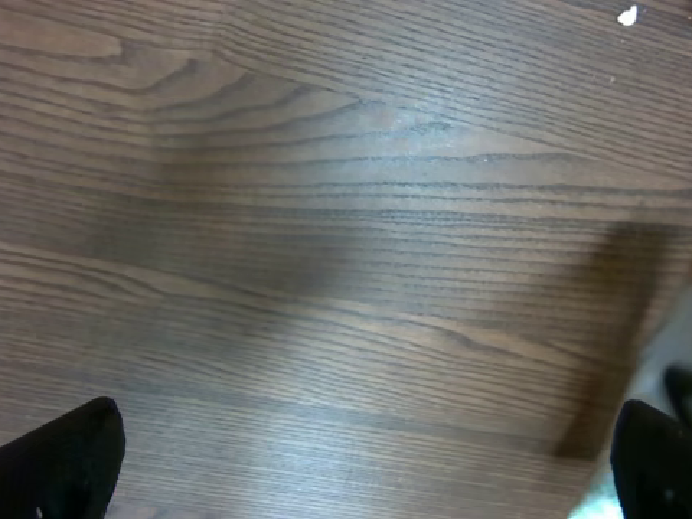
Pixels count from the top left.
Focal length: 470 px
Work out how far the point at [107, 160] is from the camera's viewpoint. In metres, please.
Maybe 0.265 m.

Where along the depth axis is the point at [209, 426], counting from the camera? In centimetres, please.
30.4 cm or so.

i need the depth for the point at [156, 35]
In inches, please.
10.0 in.

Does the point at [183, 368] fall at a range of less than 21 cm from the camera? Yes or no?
no

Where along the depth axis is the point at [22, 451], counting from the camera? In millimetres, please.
71 mm.

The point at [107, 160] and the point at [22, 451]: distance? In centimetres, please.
Roughly 22.8 cm.

